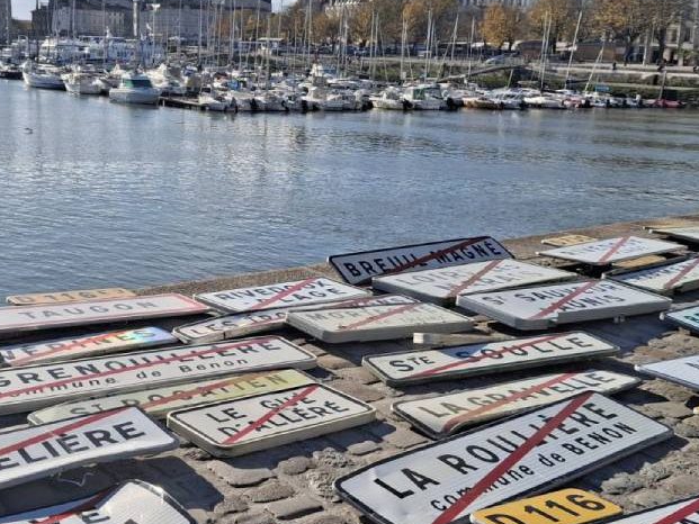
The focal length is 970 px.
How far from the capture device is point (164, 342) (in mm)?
6902

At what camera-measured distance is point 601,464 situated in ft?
17.2

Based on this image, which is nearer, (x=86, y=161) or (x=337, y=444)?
(x=337, y=444)

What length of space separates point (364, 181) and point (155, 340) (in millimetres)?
28192

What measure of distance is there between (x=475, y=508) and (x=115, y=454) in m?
1.74

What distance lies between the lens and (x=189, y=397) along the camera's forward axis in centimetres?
577

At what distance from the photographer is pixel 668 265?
10.4 m

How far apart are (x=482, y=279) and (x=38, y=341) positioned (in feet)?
13.6

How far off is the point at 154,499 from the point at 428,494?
1311 mm

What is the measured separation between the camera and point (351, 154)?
4314 centimetres

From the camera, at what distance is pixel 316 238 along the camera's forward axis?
954 inches

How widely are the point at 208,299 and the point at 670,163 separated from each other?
40.5m

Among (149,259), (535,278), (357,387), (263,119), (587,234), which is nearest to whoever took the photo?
(357,387)

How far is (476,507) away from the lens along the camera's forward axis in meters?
4.58

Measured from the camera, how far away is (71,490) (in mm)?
4511

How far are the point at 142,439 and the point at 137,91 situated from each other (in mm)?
63855

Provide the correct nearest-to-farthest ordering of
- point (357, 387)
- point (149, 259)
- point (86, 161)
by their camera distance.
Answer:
point (357, 387), point (149, 259), point (86, 161)

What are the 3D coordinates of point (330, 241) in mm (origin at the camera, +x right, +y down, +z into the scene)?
(-489, -512, 24110)

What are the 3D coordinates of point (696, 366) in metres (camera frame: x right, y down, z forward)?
(2.39, 0.73, 6.98)

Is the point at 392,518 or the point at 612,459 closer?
the point at 392,518

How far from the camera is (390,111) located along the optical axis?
231 ft

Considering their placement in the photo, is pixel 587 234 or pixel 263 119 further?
pixel 263 119

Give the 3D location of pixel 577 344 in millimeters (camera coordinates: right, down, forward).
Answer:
(1680, 615, 7376)
